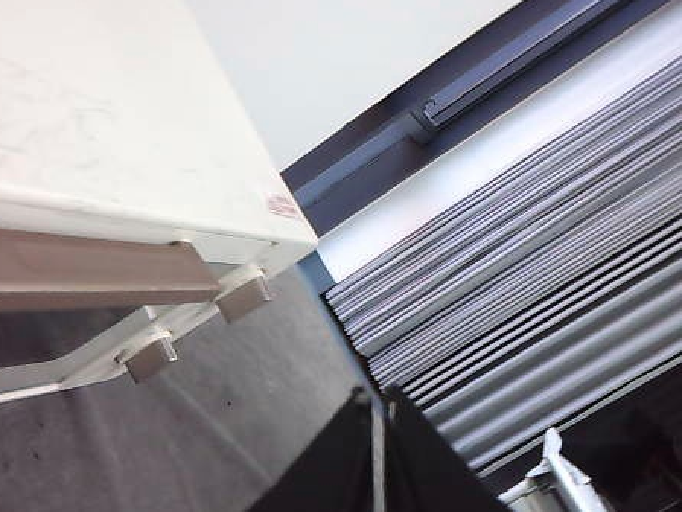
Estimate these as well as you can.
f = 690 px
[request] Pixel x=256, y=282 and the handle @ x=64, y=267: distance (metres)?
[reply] 0.210 metres.
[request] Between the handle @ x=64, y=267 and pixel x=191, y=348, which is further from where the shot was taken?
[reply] Pixel x=191, y=348.
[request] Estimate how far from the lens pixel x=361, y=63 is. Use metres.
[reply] 1.437 metres.
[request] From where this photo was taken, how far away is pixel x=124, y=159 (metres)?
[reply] 0.274 metres.
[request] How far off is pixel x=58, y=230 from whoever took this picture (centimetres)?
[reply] 23.6 centimetres.
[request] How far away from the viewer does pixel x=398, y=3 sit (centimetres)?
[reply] 127.8 centimetres.
